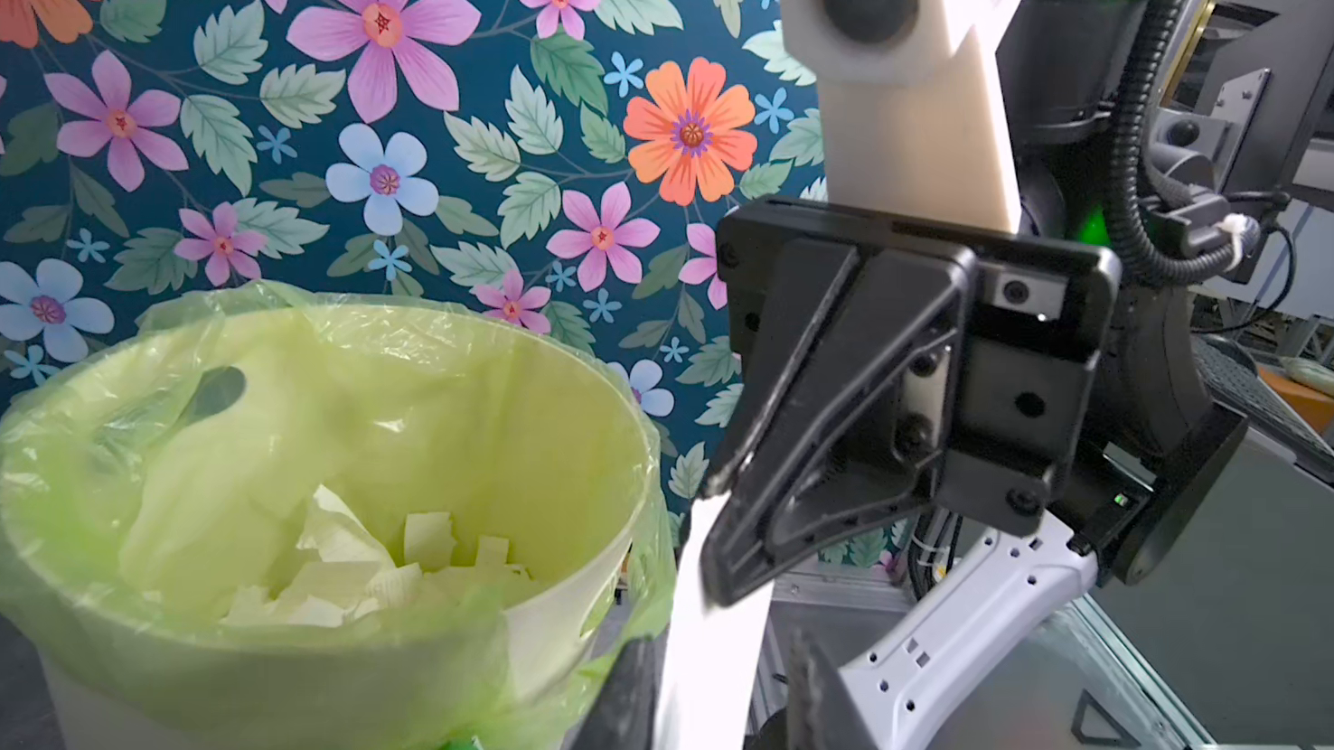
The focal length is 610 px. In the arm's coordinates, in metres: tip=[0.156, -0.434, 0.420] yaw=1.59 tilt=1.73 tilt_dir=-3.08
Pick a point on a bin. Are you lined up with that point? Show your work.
Bin: at (314, 433)
Spot straight below the gripper: (717, 714)
Error right in the picture ≈ -0.233 m
Error up in the picture ≈ 0.277 m
Picture right, in the arm's axes = (cos(yaw), sin(yaw)) = (cos(1.59), sin(1.59)) = (-0.019, 1.000)
Picture up, in the arm's axes = (-sin(yaw), cos(yaw)) = (-1.000, -0.019)
Move = error right × picture right + error up × picture up = -0.233 × (-0.019, 1.000) + 0.277 × (-1.000, -0.019) = (-0.273, -0.238) m
New position = tip + move = (0.156, -0.434) + (-0.273, -0.238) = (-0.117, -0.672) m
Distance to move = √((-0.273)² + (-0.238)²) = 0.362 m
Lined up (within 0.02 m)? 0.362 ≥ 0.02, so no
